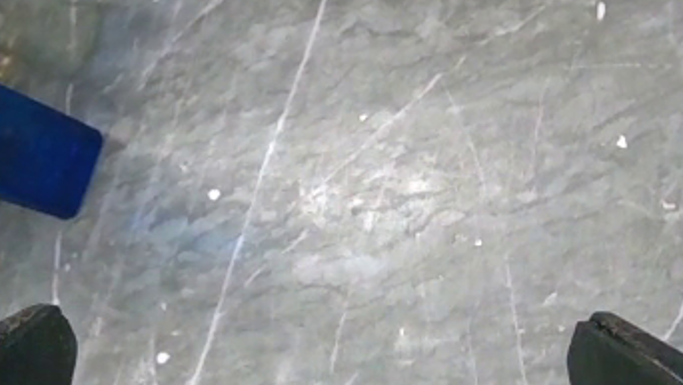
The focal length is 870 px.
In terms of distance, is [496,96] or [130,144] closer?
[496,96]

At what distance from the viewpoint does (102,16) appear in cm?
57.1

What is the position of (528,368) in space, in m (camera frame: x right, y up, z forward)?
(0.083, -0.078, 0.382)

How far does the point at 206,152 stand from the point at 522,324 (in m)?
0.212

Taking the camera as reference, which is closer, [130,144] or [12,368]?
[12,368]

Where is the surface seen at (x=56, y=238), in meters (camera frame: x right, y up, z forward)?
(-0.177, -0.029, 0.539)

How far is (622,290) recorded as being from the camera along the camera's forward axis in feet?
1.222

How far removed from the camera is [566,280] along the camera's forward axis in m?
0.385

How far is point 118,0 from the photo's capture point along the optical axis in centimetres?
56.8

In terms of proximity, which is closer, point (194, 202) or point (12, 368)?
point (12, 368)

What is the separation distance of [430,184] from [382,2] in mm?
109

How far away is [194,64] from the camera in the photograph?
1.713 feet

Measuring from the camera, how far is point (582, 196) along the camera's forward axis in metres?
0.391

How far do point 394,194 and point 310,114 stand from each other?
0.072 m

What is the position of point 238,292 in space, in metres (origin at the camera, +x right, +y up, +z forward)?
(-0.055, -0.054, 0.465)

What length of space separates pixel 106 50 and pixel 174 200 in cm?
12.5

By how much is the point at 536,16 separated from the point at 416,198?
0.349 feet

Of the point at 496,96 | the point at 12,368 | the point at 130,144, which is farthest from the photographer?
the point at 130,144

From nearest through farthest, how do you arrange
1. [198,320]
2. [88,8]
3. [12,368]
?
[12,368], [198,320], [88,8]

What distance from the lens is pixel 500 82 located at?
42.5 cm

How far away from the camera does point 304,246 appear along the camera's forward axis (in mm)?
453

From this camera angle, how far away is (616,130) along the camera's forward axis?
15.45 inches

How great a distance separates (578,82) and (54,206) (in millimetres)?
311
